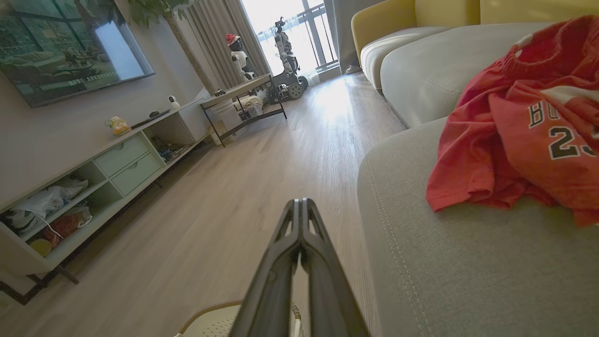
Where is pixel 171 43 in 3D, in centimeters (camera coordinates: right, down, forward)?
(-152.8, -150.4, 276.6)

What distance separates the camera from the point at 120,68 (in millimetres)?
1994

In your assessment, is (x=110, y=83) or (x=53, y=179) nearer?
(x=53, y=179)

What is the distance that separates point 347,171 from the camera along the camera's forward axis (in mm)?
1103

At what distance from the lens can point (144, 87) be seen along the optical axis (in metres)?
2.257

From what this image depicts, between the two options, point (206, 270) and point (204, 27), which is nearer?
point (206, 270)

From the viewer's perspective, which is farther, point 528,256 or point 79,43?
point 79,43

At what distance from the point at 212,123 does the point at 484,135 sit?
2.397 m

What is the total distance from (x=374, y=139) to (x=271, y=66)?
279.4cm

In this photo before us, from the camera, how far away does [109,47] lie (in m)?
1.940

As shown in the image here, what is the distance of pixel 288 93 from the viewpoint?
3228 millimetres

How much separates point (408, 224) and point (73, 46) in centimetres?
248.1

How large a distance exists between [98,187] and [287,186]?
4.125 feet

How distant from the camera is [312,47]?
355.5 cm

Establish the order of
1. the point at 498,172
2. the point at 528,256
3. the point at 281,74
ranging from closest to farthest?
1. the point at 528,256
2. the point at 498,172
3. the point at 281,74

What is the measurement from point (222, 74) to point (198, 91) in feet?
2.287

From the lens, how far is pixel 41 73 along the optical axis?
4.705 ft

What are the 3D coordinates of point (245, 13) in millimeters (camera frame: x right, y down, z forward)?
(-750, -2180, 3241)

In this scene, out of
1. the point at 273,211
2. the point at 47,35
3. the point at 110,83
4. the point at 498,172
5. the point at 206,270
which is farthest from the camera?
the point at 110,83

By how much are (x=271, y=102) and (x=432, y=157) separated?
332.5 centimetres

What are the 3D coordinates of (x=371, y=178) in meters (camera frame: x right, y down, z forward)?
(0.131, 0.019, 0.420)

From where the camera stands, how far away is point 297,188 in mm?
1136

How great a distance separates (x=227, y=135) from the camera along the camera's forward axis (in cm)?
237.2
